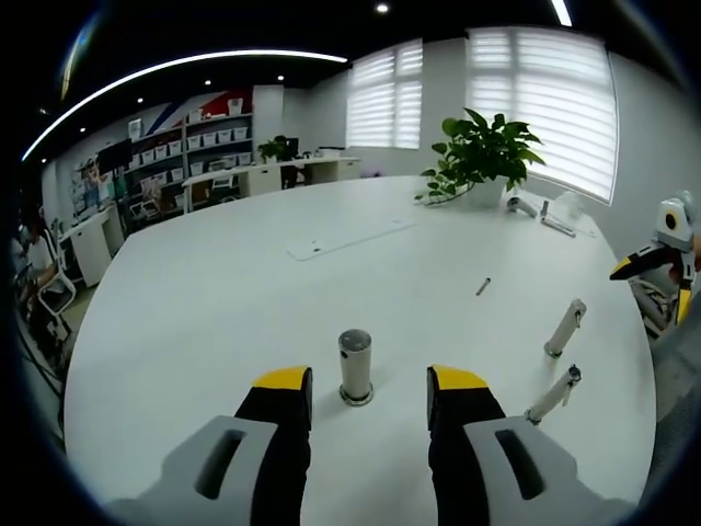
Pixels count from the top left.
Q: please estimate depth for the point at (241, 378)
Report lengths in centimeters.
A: 16.3
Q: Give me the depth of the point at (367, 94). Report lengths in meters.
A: 3.001
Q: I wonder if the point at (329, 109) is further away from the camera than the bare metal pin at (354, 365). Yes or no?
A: yes
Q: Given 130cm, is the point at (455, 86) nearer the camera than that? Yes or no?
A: no
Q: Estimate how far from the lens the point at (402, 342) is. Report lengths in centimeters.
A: 21.3
